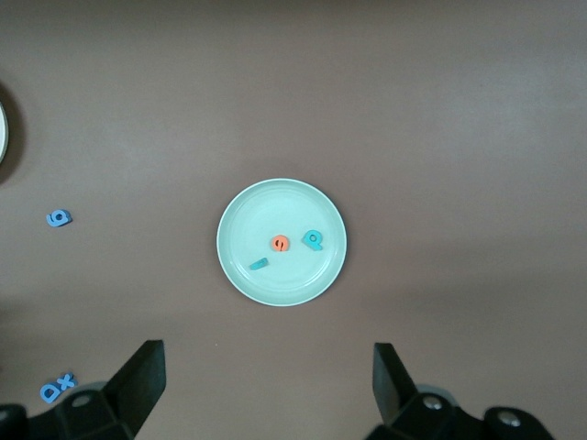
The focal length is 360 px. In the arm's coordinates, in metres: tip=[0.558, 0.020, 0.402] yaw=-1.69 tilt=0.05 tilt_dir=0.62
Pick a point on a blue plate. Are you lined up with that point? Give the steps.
Blue plate: at (276, 206)
Spot straight below the gripper: (295, 239)
Gap right in the picture ≈ -0.029 m
Gap up in the picture ≈ 0.051 m
Picture right, in the arm's axes = (cos(yaw), sin(yaw)) = (cos(-1.69), sin(-1.69)) = (-0.119, -0.993)
Picture up, in the arm's axes = (-sin(yaw), cos(yaw)) = (0.993, -0.119)
Move = gap right * picture right + gap up * picture up = -0.029 * (-0.119, -0.993) + 0.051 * (0.993, -0.119) = (0.054, 0.023) m
Target = tip + move = (0.558, 0.020) + (0.054, 0.023) = (0.612, 0.043) m
Distance to move = sqrt(0.054^2 + 0.023^2) = 0.059 m
Lined up (within 0.02 m)? 0.059 >= 0.02, so no
